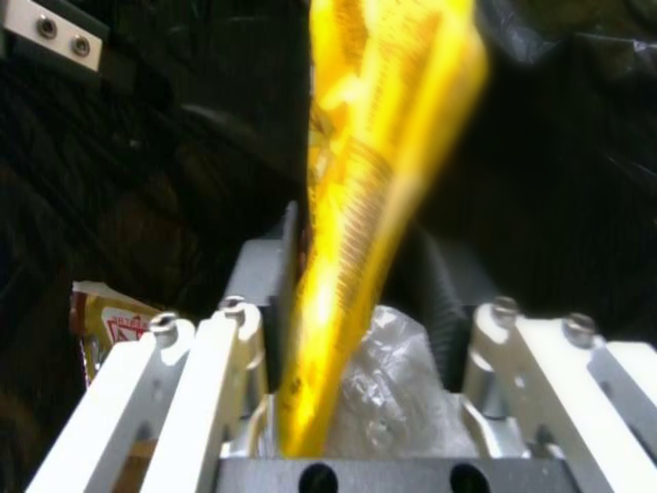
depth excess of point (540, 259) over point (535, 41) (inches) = 3.1
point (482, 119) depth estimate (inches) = 8.0
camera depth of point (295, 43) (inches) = 7.1
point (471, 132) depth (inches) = 8.2
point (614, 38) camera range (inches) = 7.3
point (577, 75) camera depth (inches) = 7.6
